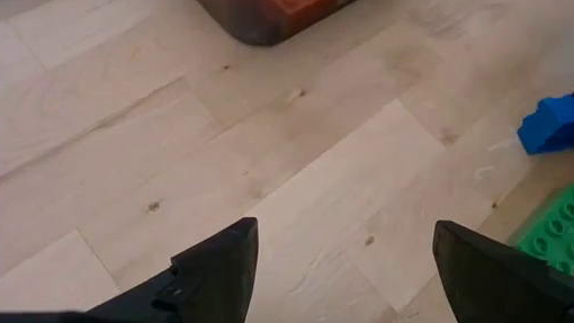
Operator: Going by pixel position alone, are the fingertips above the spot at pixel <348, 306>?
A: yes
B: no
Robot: A
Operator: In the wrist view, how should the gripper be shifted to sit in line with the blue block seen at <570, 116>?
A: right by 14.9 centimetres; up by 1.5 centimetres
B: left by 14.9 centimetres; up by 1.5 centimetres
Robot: A
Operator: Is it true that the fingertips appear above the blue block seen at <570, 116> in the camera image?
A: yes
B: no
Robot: B
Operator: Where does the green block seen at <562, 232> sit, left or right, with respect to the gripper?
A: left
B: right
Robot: B
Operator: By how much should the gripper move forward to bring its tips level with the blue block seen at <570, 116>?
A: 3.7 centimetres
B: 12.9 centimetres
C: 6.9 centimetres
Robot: B
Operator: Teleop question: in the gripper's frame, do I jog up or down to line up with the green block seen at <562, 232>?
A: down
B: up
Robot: A
